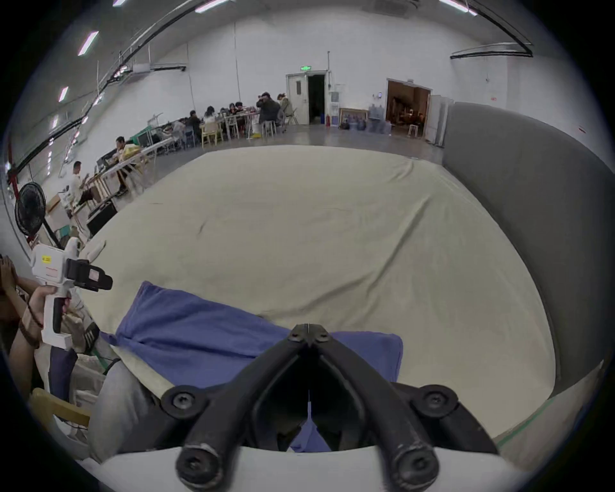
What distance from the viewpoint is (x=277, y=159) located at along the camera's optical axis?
969 mm

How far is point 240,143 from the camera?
4.09 meters

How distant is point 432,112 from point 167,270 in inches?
294.25

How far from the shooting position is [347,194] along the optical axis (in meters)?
0.63

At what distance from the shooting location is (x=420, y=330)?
0.27 meters

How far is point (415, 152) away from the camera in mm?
3504

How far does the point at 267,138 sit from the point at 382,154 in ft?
13.54

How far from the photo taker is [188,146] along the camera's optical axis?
4.66 m

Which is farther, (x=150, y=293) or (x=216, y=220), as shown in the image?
(x=216, y=220)

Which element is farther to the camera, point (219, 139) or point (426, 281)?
point (219, 139)

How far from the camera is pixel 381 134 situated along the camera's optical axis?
490.4 cm

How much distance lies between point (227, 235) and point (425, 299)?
50.8cm

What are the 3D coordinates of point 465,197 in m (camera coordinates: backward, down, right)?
(-0.646, -0.237, 0.769)

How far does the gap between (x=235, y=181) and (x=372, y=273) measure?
0.70 metres

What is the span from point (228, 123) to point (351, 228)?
5714 mm

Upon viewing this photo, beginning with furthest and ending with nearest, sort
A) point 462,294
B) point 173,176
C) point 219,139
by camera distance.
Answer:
point 219,139, point 173,176, point 462,294

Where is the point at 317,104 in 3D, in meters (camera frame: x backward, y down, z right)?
(-5.462, -5.293, 0.378)

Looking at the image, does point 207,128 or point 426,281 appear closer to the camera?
point 426,281

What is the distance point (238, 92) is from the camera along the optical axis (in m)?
5.08

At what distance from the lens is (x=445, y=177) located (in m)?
0.82

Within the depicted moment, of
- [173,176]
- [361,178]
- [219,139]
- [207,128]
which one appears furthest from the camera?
[219,139]

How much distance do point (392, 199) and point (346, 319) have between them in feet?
1.60

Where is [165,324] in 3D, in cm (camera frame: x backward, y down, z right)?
(-26.3, 15.2, -27.8)
